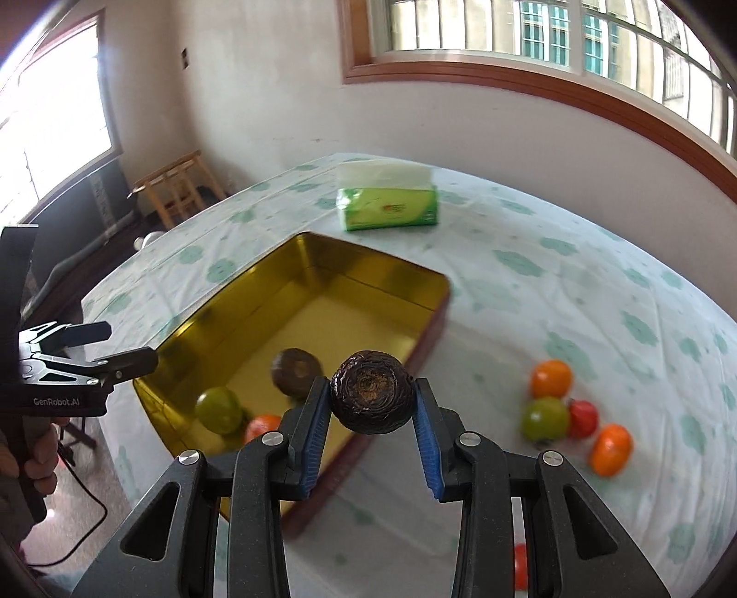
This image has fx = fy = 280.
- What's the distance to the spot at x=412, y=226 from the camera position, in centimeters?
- around 38.4 cm
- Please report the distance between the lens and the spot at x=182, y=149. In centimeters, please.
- around 197.2 cm
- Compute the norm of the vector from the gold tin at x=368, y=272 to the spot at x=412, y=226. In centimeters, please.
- around 14.4 cm
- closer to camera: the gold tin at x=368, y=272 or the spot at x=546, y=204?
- the gold tin at x=368, y=272
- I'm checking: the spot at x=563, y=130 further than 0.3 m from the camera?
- yes
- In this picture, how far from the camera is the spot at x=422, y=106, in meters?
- around 0.684 m
